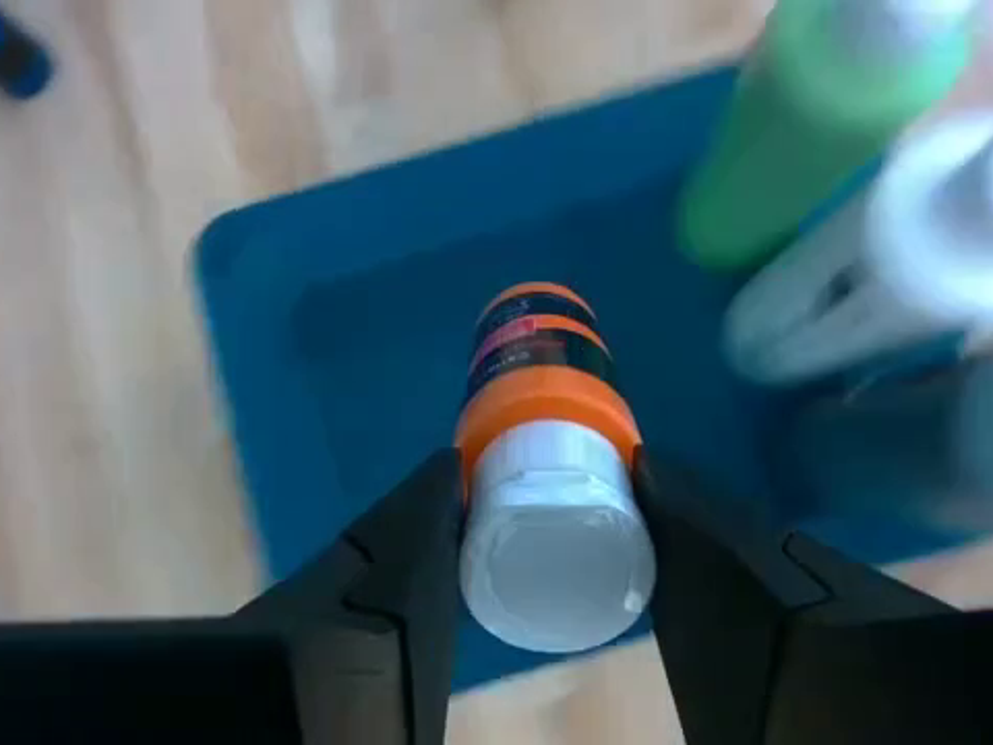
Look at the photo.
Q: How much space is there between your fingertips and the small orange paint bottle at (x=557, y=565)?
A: About 0.8 inches straight-line.
